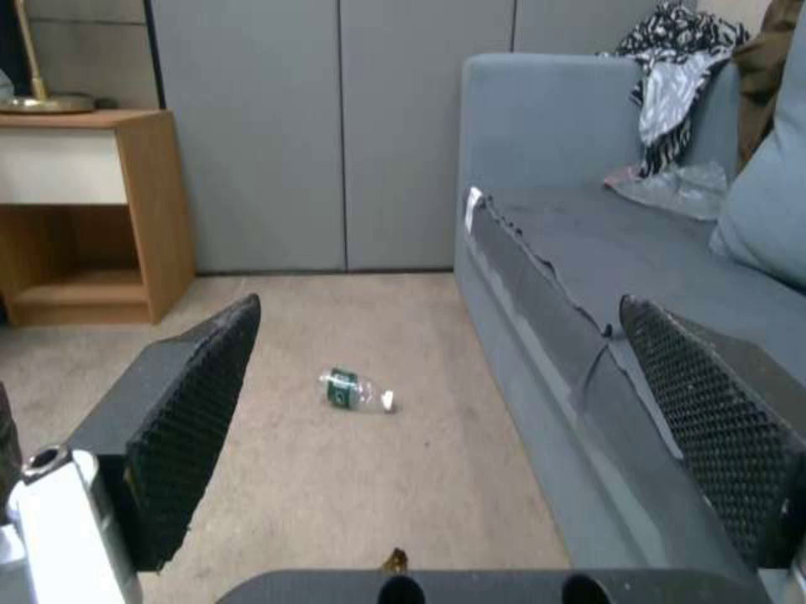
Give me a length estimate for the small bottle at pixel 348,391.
0.179 m.

